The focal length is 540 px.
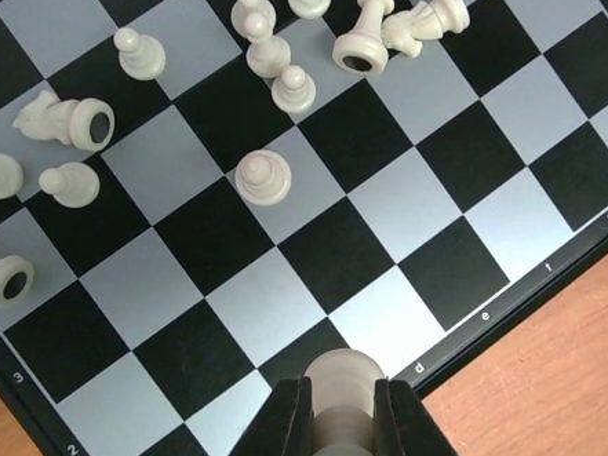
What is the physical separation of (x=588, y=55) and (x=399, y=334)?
0.430 feet

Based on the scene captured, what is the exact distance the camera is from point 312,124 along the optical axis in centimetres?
19.8

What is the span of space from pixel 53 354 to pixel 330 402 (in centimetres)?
13.2

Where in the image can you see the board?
[512, 292]

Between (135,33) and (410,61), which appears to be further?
(410,61)

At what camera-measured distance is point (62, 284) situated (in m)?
0.20

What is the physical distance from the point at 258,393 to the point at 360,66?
0.403ft

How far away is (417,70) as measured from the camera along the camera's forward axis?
199 millimetres

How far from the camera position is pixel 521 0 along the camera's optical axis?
0.20m

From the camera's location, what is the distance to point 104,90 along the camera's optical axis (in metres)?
0.20

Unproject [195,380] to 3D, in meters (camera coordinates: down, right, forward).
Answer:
(0.054, -0.038, 0.196)

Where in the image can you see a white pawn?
[343, 382]

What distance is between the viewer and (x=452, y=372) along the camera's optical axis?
19.9cm

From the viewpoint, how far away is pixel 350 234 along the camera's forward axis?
19.7cm

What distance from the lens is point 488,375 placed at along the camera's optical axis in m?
0.21

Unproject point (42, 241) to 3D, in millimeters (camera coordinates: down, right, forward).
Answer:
(5, -92, 195)

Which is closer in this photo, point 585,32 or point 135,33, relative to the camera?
point 135,33

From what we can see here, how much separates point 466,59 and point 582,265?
0.09 m
